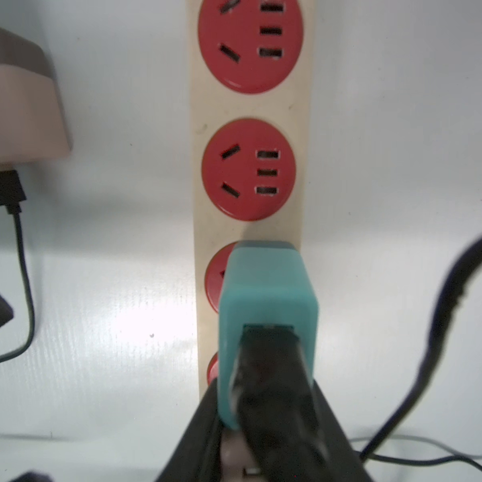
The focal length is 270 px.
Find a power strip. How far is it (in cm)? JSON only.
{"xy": [221, 106], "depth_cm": 10.2}
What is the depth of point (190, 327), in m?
0.156
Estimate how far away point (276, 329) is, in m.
0.066
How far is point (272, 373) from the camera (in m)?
0.052
